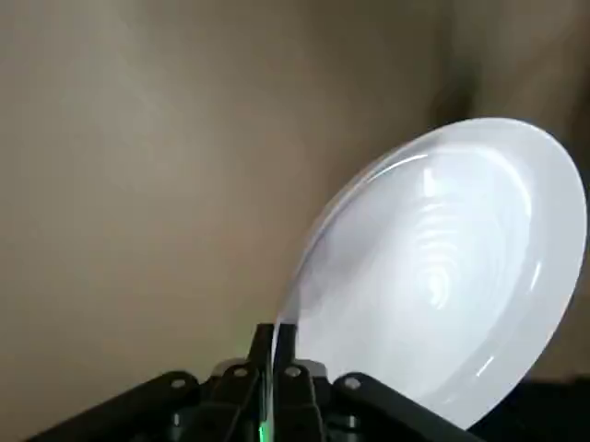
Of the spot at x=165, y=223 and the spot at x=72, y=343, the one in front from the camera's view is the spot at x=165, y=223.
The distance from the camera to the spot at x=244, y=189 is 37.8cm.
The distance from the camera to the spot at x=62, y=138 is 31.3cm.
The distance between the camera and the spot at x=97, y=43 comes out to 27.7cm.
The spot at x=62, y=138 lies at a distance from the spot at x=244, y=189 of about 17.0cm.
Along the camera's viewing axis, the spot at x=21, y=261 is 37.4cm out.
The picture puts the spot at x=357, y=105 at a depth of 34.8cm.
